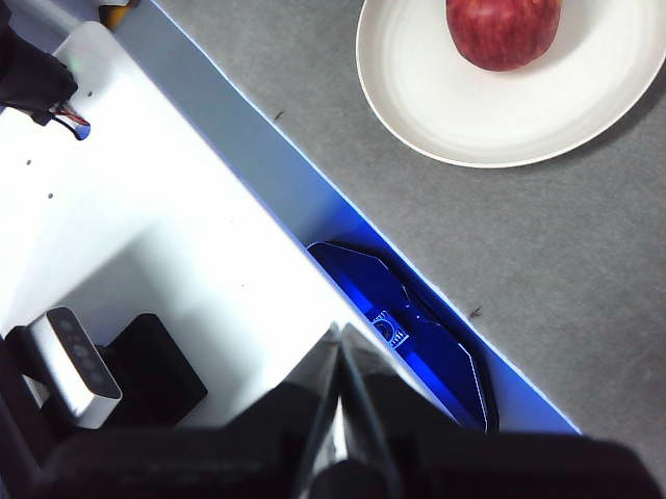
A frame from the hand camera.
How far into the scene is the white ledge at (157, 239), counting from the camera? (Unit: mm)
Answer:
Looks like 392 mm.
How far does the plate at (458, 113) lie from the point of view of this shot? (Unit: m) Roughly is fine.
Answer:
Estimated at 0.33 m.
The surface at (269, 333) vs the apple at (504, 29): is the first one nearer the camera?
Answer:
No.
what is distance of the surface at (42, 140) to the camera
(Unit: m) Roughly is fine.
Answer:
I'd estimate 0.46 m.
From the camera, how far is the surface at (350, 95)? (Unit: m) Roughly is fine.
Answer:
About 0.37 m.
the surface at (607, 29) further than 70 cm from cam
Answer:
No.
